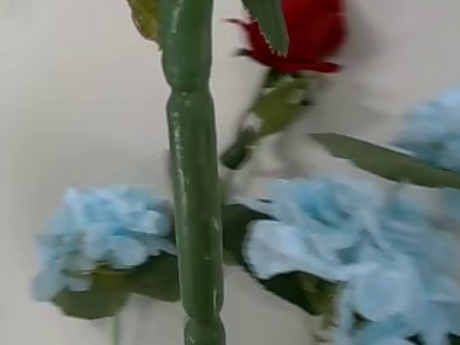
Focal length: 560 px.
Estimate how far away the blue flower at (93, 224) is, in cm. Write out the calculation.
Physical span: about 7.4 cm
Endpoints: (83, 189), (106, 266)
Span in the image = sqrt((106 - 83)^2 + (266 - 189)^2) = 80 px
Depth = focal length * physical span / span in the image = 560 * 7.4 / 80 = 51.8 cm
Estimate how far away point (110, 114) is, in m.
0.60
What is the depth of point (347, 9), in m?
0.42
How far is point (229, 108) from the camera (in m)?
0.49
